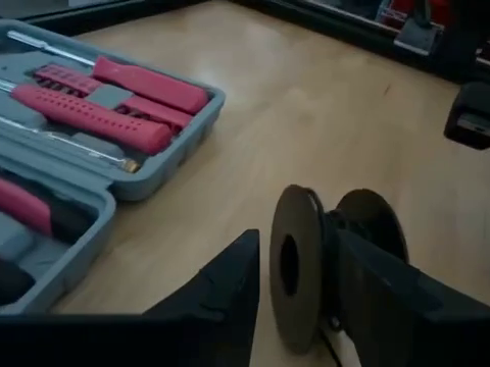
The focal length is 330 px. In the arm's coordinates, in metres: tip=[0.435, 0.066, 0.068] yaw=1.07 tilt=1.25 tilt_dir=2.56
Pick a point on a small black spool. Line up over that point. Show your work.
Small black spool: pixel (303, 248)
Spot straight below the gripper: (256, 337)
Offset right in the picture ≈ 0.006 m
Offset up in the picture ≈ 0.008 m
Picture right, in the arm's axes = (cos(yaw), sin(yaw)) = (cos(1.07), sin(1.07)) = (0.480, 0.877)
Picture up, in the arm's axes = (-sin(yaw), cos(yaw)) = (-0.877, 0.480)
Move = offset right * picture right + offset up * picture up = 0.006 * (0.480, 0.877) + 0.008 * (-0.877, 0.480) = (-0.004, 0.009) m
Goal = tip + move = (0.435, 0.066) + (-0.004, 0.009) = (0.431, 0.075) m
Distance to move = sqrt((-0.004)^2 + 0.009^2) = 0.010 m
Lined up before moving (within 0.02 m)? 0.010 < 0.02, so yes
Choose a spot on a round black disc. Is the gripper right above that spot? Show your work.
Round black disc: pixel (295, 306)
Spot straight below the gripper: (256, 337)
Offset right in the picture ≈ 0.009 m
Offset up in the picture ≈ -0.002 m
Picture right, in the arm's axes = (cos(yaw), sin(yaw)) = (cos(1.07), sin(1.07)) = (0.480, 0.877)
Picture up, in the arm's axes = (-sin(yaw), cos(yaw)) = (-0.877, 0.480)
Move = offset right * picture right + offset up * picture up = 0.009 * (0.480, 0.877) + (-0.002) * (-0.877, 0.480) = (0.006, 0.007) m
Goal = tip + move = (0.435, 0.066) + (0.006, 0.007) = (0.441, 0.073) m
Distance to move = sqrt(0.006^2 + 0.007^2) = 0.009 m
Lined up (within 0.02 m)? 0.009 < 0.02, so yes
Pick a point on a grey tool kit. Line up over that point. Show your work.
Grey tool kit: pixel (72, 125)
Spot straight below the gripper: (256, 337)
Offset right in the picture ≈ -0.124 m
Offset up in the picture ≈ 0.109 m
Picture right, in the arm's axes = (cos(yaw), sin(yaw)) = (cos(1.07), sin(1.07)) = (0.480, 0.877)
Picture up, in the arm's axes = (-sin(yaw), cos(yaw)) = (-0.877, 0.480)
Move = offset right * picture right + offset up * picture up = -0.124 * (0.480, 0.877) + 0.109 * (-0.877, 0.480) = (-0.155, -0.056) m
Goal = tip + move = (0.435, 0.066) + (-0.155, -0.056) = (0.280, 0.010) m
Distance to move = sqrt((-0.155)^2 + (-0.056)^2) = 0.165 m
Lined up before moving (within 0.02 m)? 0.165 >= 0.02, so no
